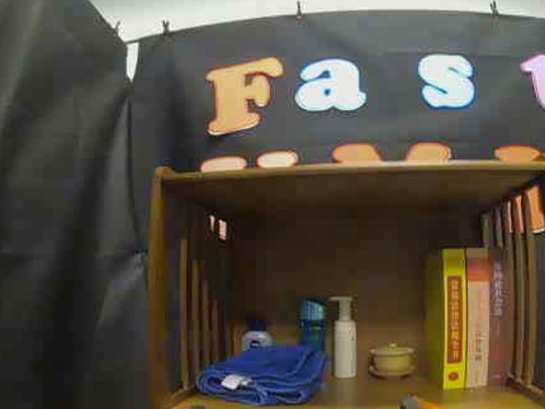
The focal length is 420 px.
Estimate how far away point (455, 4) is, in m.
1.652
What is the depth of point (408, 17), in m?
1.544
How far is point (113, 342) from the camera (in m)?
1.210
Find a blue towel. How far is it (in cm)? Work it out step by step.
Pixel: (282, 370)
Edge pixels: (200, 375), (322, 375)
Size in pixels = 322 - 200 = 122 px
True size ≈ 20.9 cm
Depth = focal length · true size / size in pixels = 420 · 20.9 / 122 = 72.0 cm
